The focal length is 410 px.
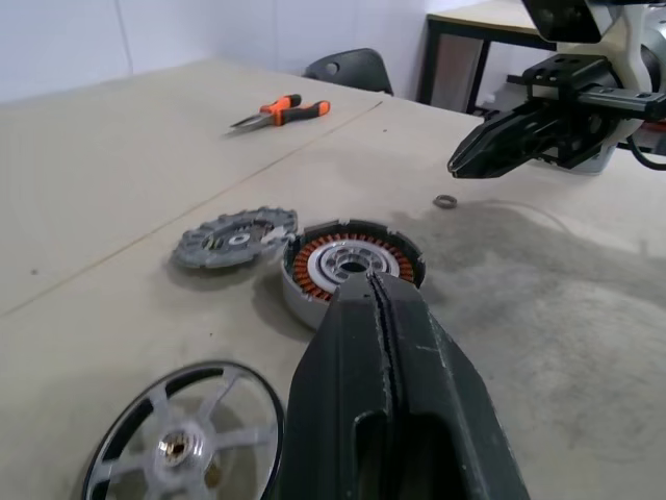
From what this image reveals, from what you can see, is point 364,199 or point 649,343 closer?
point 649,343

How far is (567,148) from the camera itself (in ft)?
0.789

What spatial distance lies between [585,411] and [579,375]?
2.3 centimetres

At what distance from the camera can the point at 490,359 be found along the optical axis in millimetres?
219

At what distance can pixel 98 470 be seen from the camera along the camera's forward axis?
0.496 feet

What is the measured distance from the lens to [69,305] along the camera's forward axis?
242 millimetres

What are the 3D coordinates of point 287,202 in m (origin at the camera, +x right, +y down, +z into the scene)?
(-0.035, -0.046, 0.346)

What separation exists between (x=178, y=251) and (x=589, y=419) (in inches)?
10.17

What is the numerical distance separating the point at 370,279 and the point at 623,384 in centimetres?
20.1

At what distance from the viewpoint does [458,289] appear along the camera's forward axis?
26.6 centimetres

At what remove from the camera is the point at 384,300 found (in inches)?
3.10

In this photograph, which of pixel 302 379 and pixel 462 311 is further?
pixel 462 311

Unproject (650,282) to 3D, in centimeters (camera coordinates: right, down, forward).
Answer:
(23.0, 1.8, 28.4)

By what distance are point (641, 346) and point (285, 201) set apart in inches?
10.51

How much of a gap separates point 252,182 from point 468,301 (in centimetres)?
21.9

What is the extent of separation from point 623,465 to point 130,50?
763 millimetres

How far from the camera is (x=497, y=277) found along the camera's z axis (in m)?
0.278

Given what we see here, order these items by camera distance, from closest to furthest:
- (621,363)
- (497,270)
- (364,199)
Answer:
1. (621,363)
2. (497,270)
3. (364,199)

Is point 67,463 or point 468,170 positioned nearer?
point 67,463

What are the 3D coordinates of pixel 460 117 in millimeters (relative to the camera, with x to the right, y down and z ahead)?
(182, -193, 557)

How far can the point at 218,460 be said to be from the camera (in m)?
0.168

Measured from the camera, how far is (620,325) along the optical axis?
24.7 centimetres

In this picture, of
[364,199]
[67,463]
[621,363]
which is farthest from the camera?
[364,199]
